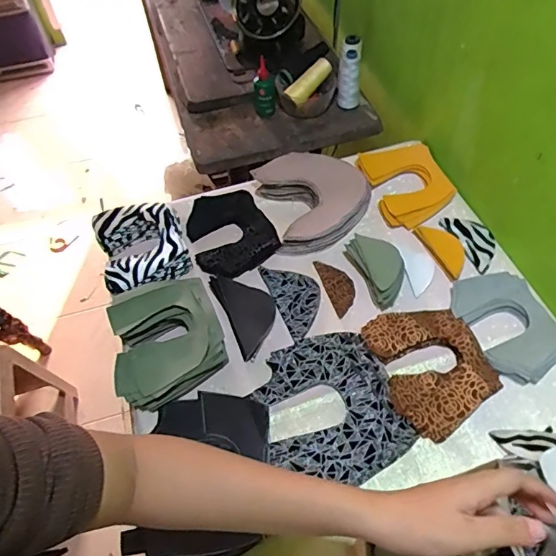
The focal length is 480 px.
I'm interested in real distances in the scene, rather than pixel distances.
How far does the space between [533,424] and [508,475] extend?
28.5 cm

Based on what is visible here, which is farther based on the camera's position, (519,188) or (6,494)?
(519,188)

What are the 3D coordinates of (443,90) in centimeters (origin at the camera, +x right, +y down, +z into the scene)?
(28.5, -32.3, 81.8)

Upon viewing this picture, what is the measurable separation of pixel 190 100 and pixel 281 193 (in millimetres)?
369

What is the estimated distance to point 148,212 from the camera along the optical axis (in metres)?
0.783

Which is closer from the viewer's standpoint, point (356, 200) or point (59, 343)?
point (356, 200)

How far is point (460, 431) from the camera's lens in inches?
23.28

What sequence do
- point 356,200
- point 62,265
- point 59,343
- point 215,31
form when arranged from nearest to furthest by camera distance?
point 356,200, point 215,31, point 59,343, point 62,265

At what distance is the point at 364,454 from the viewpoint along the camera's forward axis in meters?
0.571

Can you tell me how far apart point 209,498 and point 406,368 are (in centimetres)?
36.2

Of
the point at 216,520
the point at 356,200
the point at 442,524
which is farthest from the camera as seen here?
the point at 356,200

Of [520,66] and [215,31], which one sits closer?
[520,66]

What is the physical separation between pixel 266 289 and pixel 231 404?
0.192 m

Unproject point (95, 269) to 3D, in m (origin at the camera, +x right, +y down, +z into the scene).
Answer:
(-0.643, -0.029, 1.680)

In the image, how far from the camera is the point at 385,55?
3.315ft

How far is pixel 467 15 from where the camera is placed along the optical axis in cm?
70.2

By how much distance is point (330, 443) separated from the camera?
0.581 metres

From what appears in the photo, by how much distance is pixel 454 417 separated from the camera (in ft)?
1.935

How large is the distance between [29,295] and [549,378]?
159.2 cm

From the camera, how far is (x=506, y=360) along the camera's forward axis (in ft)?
2.052

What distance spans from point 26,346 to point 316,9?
1273 millimetres

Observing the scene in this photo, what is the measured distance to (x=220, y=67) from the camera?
107.4 cm

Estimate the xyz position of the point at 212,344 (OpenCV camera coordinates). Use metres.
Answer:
(-0.088, 0.089, 0.637)
